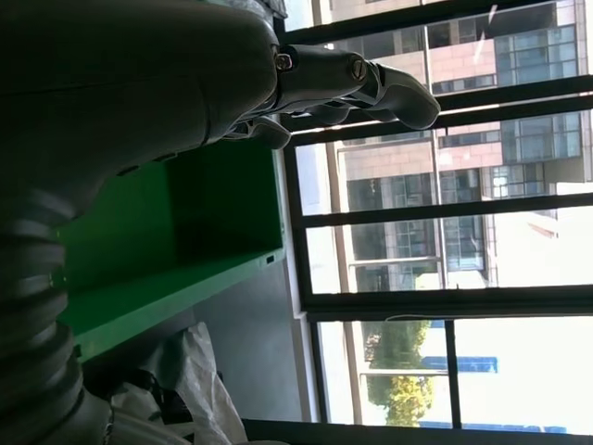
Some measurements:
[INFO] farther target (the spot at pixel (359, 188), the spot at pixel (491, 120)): The spot at pixel (359, 188)
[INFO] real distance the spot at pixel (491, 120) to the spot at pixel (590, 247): 0.90 m
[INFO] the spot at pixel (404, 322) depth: 2.49 m
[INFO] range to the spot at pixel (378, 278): 2.55 m
